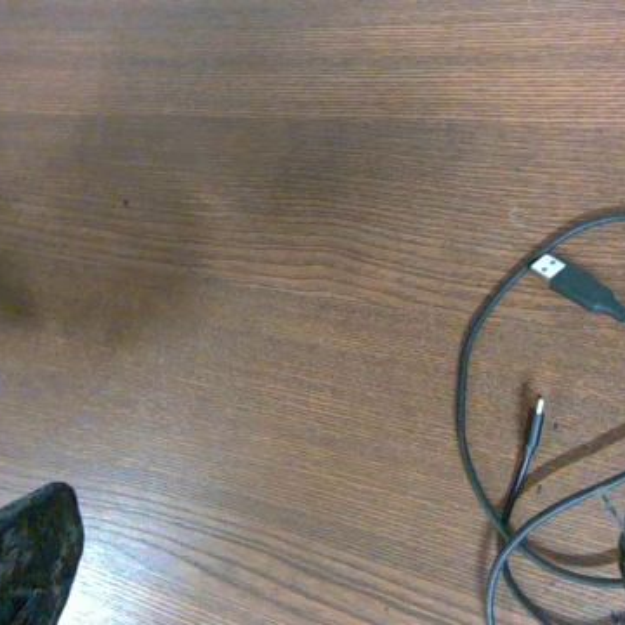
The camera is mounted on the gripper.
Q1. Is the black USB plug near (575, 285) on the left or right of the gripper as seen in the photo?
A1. right

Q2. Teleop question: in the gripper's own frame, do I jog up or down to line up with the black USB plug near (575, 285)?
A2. down

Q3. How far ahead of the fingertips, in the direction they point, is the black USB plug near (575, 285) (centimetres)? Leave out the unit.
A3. 17.9

